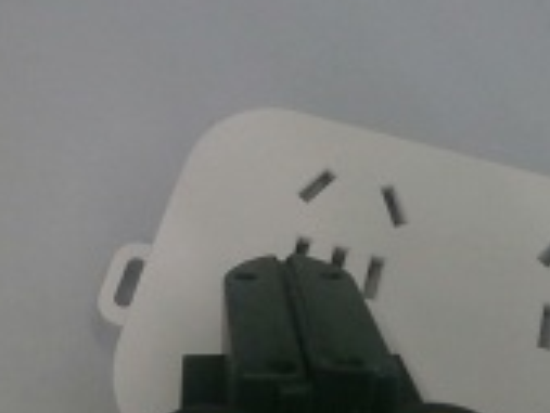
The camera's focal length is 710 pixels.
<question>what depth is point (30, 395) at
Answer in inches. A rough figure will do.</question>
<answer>5 in</answer>
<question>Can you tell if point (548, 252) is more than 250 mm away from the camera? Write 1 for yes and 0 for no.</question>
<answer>0</answer>
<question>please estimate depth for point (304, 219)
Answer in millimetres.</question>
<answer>124 mm</answer>
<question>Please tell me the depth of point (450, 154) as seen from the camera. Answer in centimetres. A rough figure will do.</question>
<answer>13 cm</answer>
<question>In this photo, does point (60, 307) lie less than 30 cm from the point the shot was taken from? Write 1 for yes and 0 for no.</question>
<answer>1</answer>
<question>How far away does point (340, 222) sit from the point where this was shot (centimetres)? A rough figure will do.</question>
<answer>12 cm</answer>
